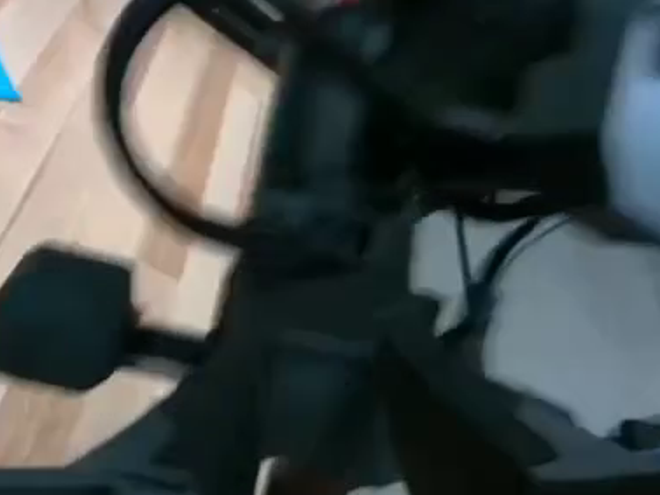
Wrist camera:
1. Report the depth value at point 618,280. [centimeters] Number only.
438.4
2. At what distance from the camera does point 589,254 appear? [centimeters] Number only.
425.2
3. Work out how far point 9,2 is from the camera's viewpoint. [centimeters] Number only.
46.6
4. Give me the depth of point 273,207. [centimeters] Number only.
17.4
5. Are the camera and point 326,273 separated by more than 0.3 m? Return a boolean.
False
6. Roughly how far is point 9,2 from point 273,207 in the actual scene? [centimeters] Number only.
44.0
